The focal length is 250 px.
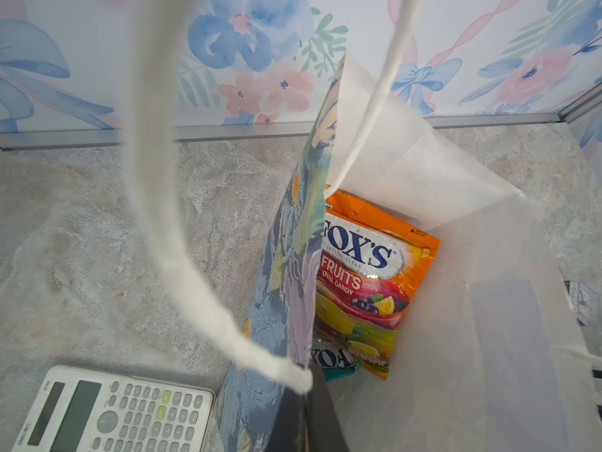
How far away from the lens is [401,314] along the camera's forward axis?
0.21 metres

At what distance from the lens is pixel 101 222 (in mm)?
333

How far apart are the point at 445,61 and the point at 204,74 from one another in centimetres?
38.3

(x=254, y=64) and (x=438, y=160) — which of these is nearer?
(x=438, y=160)

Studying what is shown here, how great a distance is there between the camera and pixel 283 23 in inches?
12.30

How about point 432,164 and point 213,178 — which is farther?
point 213,178

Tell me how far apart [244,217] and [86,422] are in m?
0.26

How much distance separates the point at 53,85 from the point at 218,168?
203mm

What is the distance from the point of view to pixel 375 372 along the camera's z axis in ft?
0.81

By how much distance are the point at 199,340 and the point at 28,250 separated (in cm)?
22.4

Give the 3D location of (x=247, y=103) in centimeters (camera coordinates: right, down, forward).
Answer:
(-8.4, -17.9, 40.4)

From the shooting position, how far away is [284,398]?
2.92 inches

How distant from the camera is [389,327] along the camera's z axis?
0.22 meters

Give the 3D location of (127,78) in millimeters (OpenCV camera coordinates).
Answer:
(-213, -169, 322)

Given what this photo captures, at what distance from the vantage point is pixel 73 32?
0.28 metres

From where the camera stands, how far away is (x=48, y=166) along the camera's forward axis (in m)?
0.34

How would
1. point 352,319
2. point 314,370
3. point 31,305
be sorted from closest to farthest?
point 314,370, point 352,319, point 31,305

